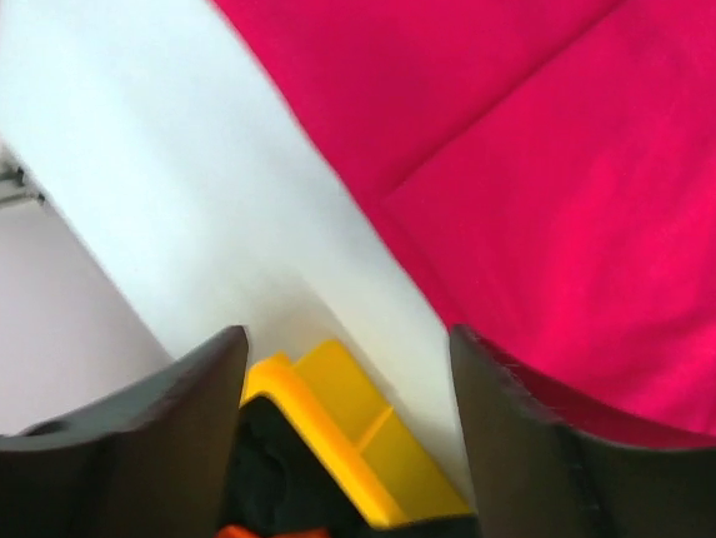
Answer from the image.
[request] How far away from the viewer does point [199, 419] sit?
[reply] Maybe 0.100 m.
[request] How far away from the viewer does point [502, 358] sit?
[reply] Maybe 0.111 m.
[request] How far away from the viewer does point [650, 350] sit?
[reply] Maybe 0.191 m.
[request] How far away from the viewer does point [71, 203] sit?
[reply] Maybe 0.357 m.
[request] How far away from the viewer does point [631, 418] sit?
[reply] Maybe 0.079 m.
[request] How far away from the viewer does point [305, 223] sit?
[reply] Maybe 0.253 m.
